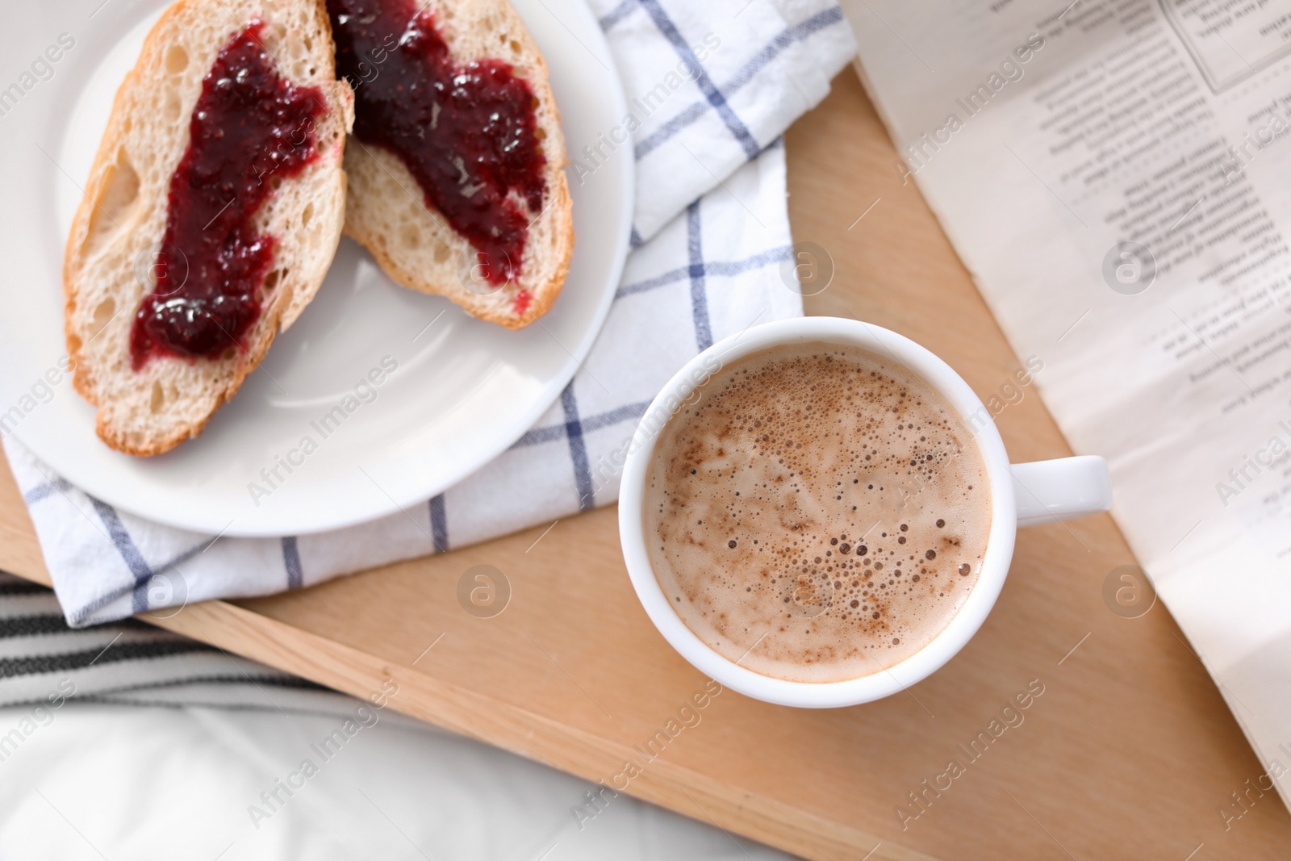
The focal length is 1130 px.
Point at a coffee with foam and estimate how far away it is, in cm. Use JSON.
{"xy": [817, 512], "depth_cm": 28.4}
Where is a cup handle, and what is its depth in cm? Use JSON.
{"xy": [1062, 488], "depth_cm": 27.3}
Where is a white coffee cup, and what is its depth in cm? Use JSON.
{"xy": [1002, 475], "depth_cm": 26.9}
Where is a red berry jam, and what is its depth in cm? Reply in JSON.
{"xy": [223, 204], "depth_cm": 31.0}
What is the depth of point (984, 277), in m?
0.33
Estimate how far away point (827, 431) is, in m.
0.29
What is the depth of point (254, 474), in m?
0.32
